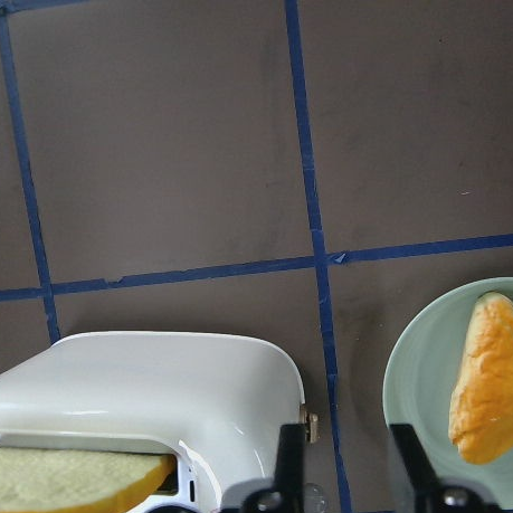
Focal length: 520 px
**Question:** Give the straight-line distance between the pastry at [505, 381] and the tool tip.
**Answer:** ~27.7 centimeters

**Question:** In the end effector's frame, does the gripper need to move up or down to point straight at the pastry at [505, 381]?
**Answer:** down

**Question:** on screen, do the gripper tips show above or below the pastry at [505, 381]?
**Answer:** below

